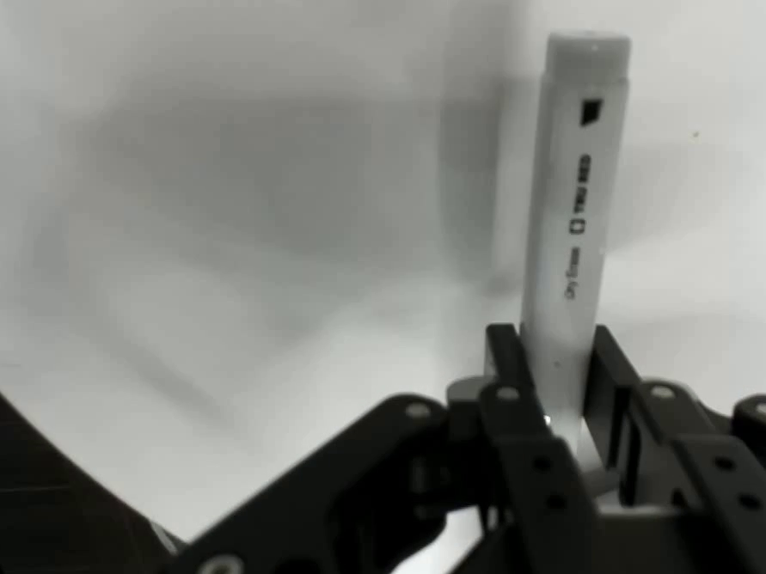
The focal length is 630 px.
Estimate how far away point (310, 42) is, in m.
0.178
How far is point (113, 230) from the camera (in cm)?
20.1
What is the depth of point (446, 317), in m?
0.226
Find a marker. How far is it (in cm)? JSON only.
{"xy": [585, 82], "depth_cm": 12.7}
